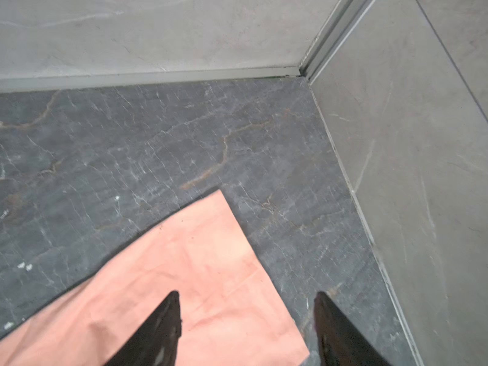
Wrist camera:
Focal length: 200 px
Operator: How far in front of the end effector tip, along its axis, is the peach fabric located at [193, 256], in cm?
Robot: 14.4 cm
Operator: For alignment with the peach fabric located at [193, 256], would you move the gripper left or right?
Robot: left
